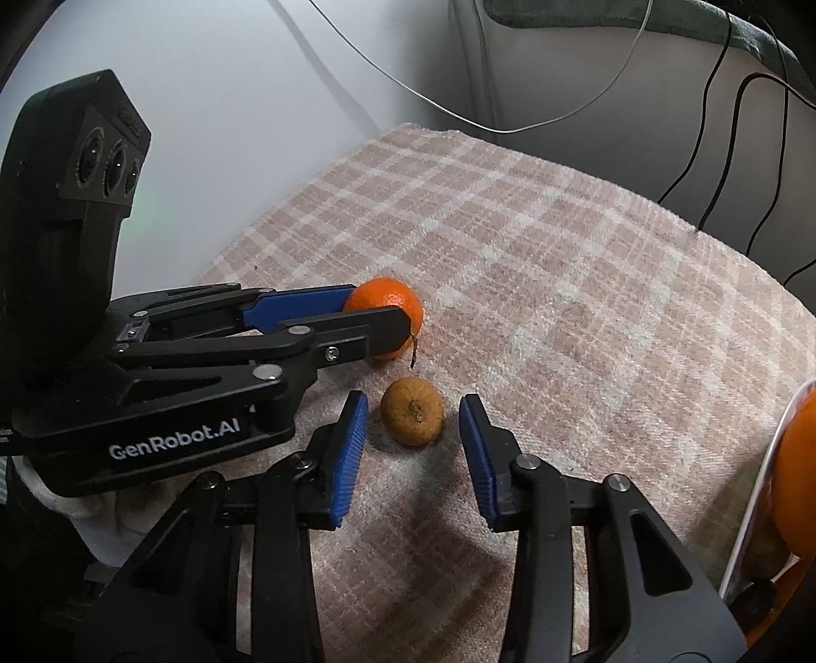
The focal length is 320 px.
Q1. Estimate depth: the orange at (383, 291). Measure in cm. Number only.
A1. 14

Q2. With the gripper opened to 1.2 cm, will the tiny brown fruit at (412, 401) fit between the fingers?
A2. no

Q3. If you stretched a string from the orange at (383, 291) straight to the tiny brown fruit at (412, 401), how long would it be? Measure in cm. Number only.
A3. 5

